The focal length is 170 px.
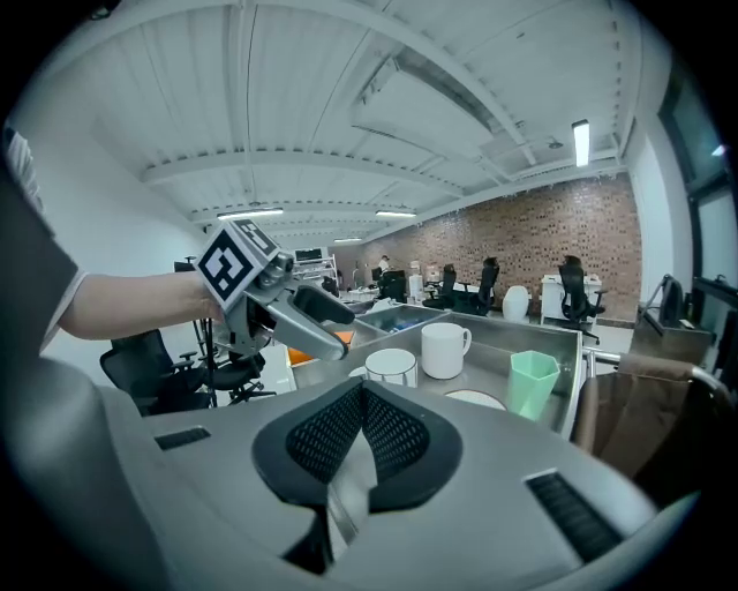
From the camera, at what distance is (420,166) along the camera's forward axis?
2516mm

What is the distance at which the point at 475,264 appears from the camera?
3583mm

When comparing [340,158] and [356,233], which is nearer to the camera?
[340,158]

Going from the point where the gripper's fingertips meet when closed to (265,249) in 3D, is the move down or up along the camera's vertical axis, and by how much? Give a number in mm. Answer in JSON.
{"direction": "up", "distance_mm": 103}

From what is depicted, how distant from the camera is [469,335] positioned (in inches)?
13.59

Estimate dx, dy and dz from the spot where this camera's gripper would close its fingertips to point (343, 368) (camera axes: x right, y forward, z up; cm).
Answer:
(-3.7, 22.4, -9.4)

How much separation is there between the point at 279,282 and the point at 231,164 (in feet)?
8.205

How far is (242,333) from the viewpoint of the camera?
0.540ft

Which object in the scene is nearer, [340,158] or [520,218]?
[340,158]

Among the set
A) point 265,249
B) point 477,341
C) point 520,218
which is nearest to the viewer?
point 265,249

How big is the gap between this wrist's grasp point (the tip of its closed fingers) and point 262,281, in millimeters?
141

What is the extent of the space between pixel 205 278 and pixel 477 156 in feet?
9.602

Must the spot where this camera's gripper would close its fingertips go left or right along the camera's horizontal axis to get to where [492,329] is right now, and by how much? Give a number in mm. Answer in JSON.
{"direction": "right", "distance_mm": 322}

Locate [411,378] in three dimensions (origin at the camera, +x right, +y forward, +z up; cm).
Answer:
(6.4, 22.3, -11.5)

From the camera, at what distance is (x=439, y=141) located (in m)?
1.496

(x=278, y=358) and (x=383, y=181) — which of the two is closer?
(x=278, y=358)

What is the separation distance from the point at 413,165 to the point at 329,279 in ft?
12.367

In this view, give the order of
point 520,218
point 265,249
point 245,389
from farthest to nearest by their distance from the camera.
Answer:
1. point 520,218
2. point 245,389
3. point 265,249

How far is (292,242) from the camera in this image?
15.395 ft

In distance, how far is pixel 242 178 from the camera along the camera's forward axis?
202.4 cm

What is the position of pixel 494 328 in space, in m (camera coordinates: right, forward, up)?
(0.317, 0.365, -0.082)

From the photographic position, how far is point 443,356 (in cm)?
30.1

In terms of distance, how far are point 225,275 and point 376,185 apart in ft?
12.115

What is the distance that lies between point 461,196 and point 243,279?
462.6 cm

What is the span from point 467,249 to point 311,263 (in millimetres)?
4182

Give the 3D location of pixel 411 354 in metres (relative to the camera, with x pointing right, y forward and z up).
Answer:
(0.070, 0.253, -0.092)

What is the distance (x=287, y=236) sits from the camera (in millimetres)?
4607
